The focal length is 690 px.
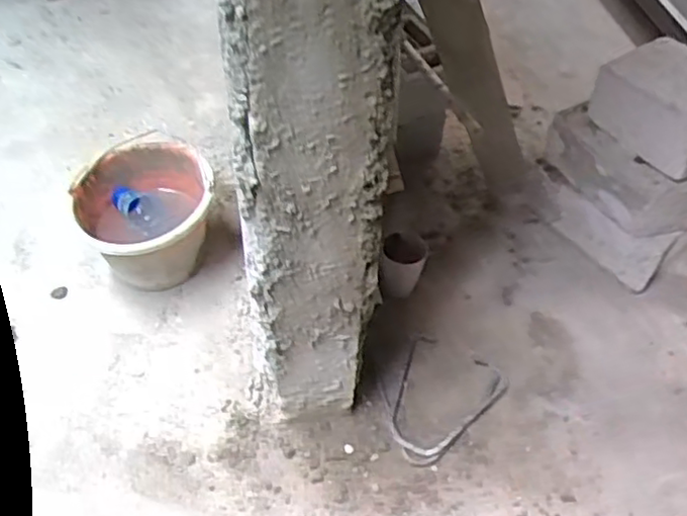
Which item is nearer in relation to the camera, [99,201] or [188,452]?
[188,452]

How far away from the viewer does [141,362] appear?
3.487 ft

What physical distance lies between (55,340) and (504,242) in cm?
76.4

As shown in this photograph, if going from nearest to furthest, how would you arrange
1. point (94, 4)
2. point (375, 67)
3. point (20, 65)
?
point (375, 67)
point (20, 65)
point (94, 4)

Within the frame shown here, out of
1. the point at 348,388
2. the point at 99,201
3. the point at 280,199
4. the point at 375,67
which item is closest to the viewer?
the point at 375,67

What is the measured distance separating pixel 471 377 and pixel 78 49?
1.117 m

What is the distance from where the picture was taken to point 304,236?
2.281 feet

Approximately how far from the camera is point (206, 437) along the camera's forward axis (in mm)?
994

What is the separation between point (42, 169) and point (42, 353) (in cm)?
41.5

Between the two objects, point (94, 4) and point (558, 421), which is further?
point (94, 4)

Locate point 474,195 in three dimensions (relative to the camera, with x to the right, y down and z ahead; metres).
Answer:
(0.246, -0.117, 1.308)

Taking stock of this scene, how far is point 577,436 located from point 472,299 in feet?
0.870

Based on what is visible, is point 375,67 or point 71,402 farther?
point 71,402

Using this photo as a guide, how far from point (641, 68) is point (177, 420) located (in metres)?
0.858

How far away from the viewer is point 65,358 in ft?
3.509

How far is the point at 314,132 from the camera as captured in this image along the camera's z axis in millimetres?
599

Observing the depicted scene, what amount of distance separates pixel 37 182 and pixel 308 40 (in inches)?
37.18

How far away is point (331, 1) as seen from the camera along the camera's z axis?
51.3 cm

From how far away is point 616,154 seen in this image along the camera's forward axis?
108.6cm

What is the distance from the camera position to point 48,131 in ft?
4.558

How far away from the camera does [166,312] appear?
111.4cm

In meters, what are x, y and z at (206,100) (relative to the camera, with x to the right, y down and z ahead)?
(-0.284, -0.326, 1.440)

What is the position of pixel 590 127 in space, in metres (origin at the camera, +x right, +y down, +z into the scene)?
(0.399, -0.209, 1.121)
